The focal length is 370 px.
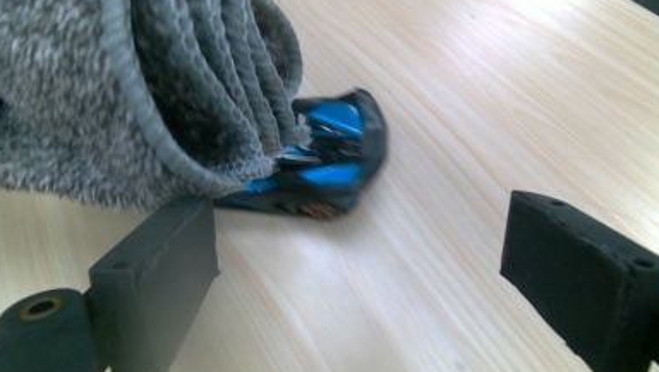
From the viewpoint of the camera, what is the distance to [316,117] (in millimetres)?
201

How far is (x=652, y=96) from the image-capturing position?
0.257 metres

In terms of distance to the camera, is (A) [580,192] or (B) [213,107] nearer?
(B) [213,107]

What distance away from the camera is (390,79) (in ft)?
0.845

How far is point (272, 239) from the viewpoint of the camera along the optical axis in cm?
19.8

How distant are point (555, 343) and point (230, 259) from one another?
163 mm

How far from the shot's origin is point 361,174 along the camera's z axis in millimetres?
184

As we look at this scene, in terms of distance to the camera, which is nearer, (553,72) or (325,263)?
(325,263)

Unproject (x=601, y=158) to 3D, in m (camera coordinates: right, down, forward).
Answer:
(0.168, -0.017, 0.230)

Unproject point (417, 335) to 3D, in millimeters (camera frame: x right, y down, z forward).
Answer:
(42, 71, 176)

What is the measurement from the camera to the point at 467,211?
8.24 inches

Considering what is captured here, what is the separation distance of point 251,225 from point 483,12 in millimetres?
248

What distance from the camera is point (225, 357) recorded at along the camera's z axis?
169 millimetres

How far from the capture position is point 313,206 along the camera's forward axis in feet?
0.620

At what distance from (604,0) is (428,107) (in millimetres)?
203

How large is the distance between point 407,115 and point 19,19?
0.654 feet

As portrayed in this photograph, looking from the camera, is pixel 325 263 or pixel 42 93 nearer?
pixel 42 93

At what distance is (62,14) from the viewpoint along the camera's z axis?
0.265 feet

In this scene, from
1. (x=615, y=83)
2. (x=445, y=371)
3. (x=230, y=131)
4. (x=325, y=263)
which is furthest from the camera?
(x=615, y=83)

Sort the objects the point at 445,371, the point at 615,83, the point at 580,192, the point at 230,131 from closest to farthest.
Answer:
the point at 230,131, the point at 445,371, the point at 580,192, the point at 615,83

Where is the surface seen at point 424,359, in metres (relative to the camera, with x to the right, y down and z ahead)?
(0.044, 0.080, 0.171)

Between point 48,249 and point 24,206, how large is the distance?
0.108 ft

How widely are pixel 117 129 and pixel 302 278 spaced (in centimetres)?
12.2
